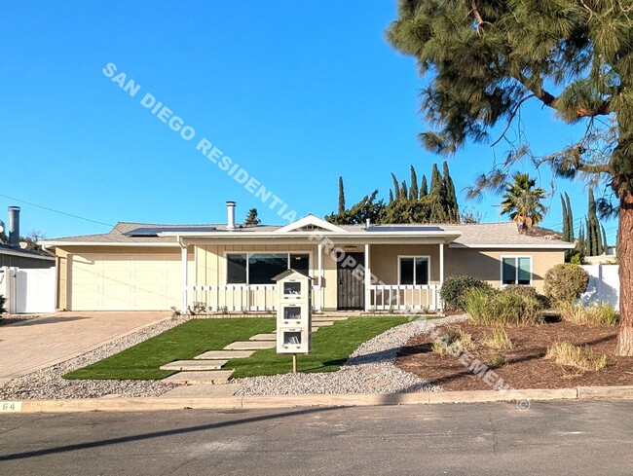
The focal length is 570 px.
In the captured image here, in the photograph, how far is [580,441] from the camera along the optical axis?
19.6ft

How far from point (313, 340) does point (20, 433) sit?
23.9ft

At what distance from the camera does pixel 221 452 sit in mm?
5766

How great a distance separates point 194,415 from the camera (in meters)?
7.54

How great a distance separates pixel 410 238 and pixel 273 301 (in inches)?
199

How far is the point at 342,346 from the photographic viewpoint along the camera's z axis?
12203 millimetres

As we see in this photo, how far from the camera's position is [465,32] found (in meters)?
9.20

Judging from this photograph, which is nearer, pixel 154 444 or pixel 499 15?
pixel 154 444

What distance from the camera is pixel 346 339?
42.8 feet

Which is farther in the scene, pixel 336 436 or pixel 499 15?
pixel 499 15

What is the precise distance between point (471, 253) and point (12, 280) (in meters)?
16.5

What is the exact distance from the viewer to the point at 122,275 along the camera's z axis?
20.7m

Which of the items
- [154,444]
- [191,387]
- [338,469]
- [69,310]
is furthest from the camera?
[69,310]

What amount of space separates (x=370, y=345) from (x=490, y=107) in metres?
5.37

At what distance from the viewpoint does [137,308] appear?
812 inches

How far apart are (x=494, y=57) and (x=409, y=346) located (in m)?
5.85

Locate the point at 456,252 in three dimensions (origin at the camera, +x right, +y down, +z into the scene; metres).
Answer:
(5.11, 0.53, 20.92)

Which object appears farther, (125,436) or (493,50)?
(493,50)

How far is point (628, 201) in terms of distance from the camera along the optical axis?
999 centimetres

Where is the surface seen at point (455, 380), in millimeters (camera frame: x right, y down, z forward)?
(2166, 2220, 8930)

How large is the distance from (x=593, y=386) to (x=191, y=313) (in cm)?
1282

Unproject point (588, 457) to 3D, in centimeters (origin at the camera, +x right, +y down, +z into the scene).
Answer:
(259, 208, 543)

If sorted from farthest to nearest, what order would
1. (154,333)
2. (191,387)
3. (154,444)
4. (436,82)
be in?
(154,333)
(436,82)
(191,387)
(154,444)
